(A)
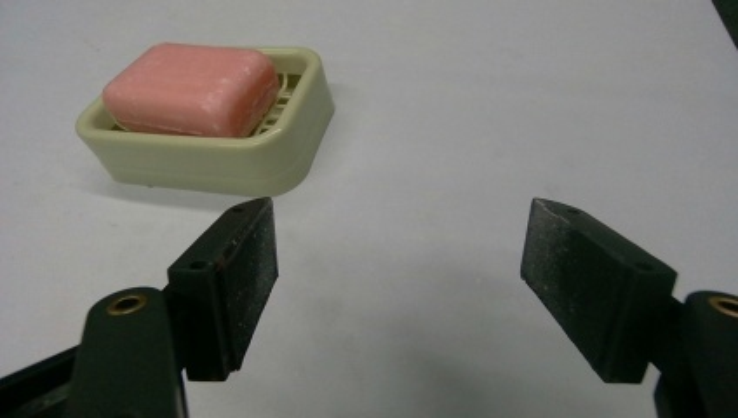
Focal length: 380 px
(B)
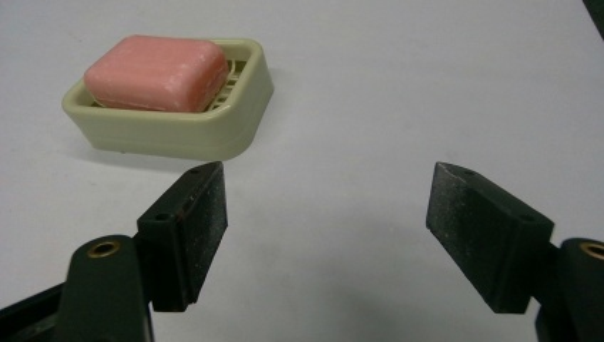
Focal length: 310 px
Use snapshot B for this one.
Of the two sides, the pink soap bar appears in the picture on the left.
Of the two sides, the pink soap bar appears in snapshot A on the left.
